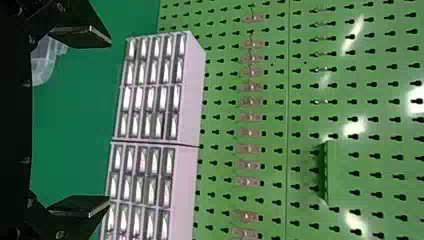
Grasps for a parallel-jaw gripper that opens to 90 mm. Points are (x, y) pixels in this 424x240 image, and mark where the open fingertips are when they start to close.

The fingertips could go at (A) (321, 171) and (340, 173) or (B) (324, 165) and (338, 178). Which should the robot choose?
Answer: A

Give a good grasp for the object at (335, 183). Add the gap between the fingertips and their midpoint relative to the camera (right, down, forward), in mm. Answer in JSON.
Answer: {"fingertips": [[320, 172], [341, 173]], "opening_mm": 50, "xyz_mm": [306, 132, 555]}

